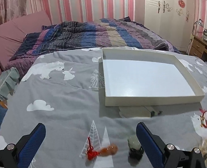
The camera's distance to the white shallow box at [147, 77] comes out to 340 mm.
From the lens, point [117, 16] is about 2512 mm away.
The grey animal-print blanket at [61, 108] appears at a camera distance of 239 mm.
